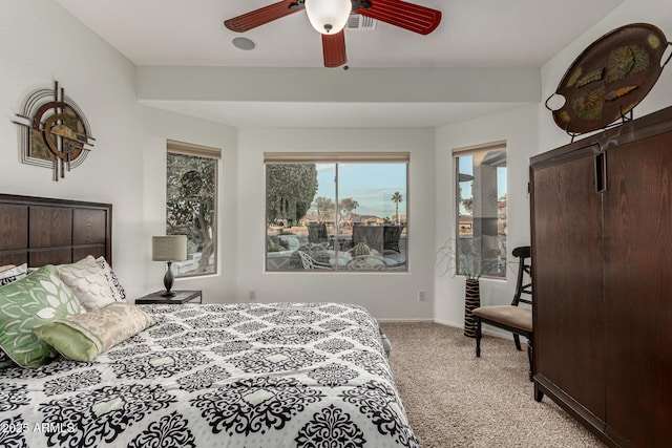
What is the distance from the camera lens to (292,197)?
14.3ft

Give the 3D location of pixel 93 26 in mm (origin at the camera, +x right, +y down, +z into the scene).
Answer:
(-1938, -1580, 2691)

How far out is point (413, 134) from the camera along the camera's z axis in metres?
4.20

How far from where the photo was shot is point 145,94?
3.30 meters

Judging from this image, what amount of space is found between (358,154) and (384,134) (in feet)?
1.35

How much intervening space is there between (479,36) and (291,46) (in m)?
1.59

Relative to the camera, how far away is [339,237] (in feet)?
14.3

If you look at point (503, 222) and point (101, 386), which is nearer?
point (101, 386)

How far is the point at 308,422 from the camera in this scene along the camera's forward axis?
3.56ft

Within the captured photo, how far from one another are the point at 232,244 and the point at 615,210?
368 cm

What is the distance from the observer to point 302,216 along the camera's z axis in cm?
436

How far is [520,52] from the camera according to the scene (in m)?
3.06

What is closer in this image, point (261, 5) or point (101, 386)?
point (101, 386)

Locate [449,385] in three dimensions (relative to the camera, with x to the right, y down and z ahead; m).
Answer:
(0.86, 1.22, 2.54)

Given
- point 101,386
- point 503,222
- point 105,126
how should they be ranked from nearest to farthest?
1. point 101,386
2. point 105,126
3. point 503,222

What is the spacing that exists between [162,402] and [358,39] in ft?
9.35

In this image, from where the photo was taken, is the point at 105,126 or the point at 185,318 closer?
the point at 185,318

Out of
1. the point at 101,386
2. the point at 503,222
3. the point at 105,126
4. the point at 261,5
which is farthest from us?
the point at 503,222

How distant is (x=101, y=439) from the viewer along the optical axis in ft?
3.37

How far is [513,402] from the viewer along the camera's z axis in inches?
91.3

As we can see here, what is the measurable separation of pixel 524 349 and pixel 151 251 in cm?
386

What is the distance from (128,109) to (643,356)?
13.5 feet

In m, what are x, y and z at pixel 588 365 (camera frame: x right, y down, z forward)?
(1.40, 0.79, 1.86)
